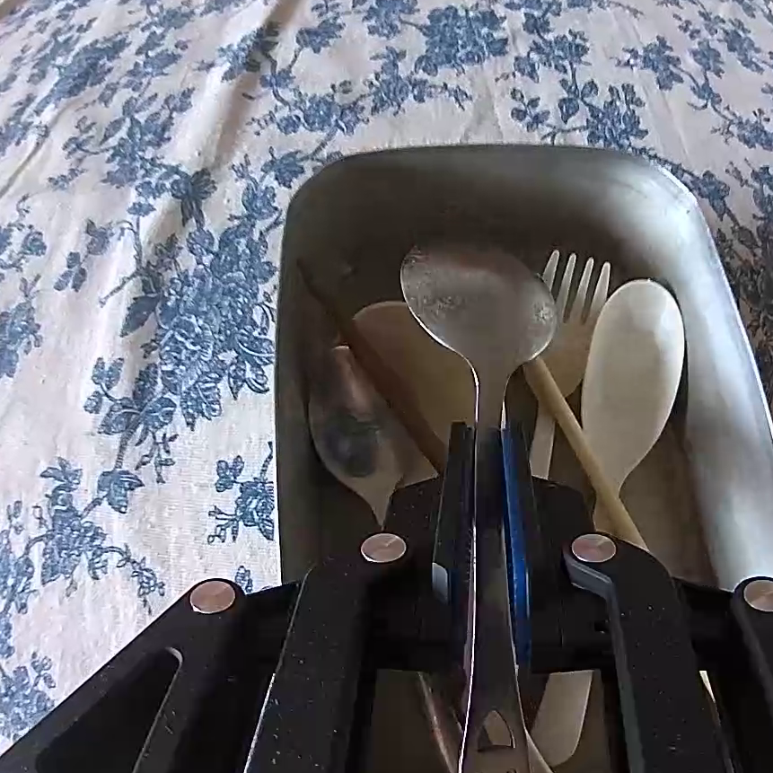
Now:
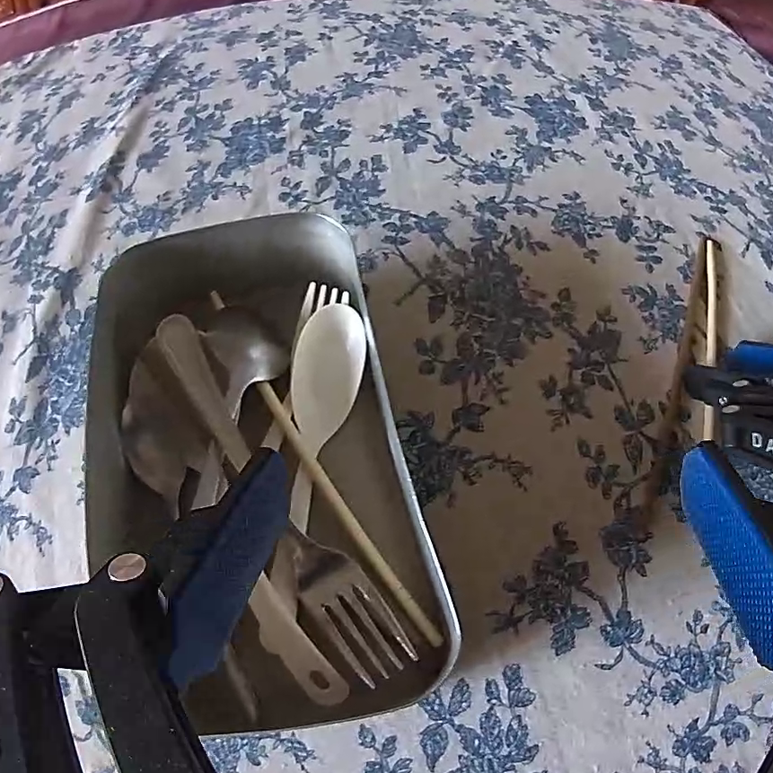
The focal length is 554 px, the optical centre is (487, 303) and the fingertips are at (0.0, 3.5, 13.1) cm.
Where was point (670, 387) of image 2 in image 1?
out of view
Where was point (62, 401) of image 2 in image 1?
[181, 374]
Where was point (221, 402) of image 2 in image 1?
[477, 395]
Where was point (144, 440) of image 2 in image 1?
[353, 433]
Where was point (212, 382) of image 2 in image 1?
[465, 364]
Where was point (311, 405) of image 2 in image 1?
[606, 421]
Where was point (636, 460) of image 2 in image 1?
out of view
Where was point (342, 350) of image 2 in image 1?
[653, 349]
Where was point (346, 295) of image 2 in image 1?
[636, 273]
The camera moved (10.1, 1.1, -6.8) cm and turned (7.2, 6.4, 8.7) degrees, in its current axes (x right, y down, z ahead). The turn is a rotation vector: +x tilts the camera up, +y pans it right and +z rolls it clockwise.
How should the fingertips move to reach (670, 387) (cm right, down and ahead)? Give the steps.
Same point in image 1: out of view, so can't triangulate
Depth by eye ≈ 27.2 cm
Right of the camera ≈ 9.4 cm
Down from the camera ≈ 4.3 cm
Offset = (right, down, depth) − fingertips = (9.4, 4.3, 27.2) − (0.0, 3.5, 13.1) = (9.4, 0.8, 14.1) cm
Would closing now pinch that exact spot? no
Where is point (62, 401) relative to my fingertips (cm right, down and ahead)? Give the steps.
Same point in image 1: (181, 374)
Lens distortion: too large to triangulate
Depth by eye ≈ 21.7 cm
Right of the camera ≈ -21.6 cm
Down from the camera ≈ 5.0 cm
Offset = (right, down, depth) − fingertips = (-21.6, 5.0, 21.7) − (0.0, 3.5, 13.1) = (-21.6, 1.5, 8.6) cm
Would closing now pinch that exact spot? no
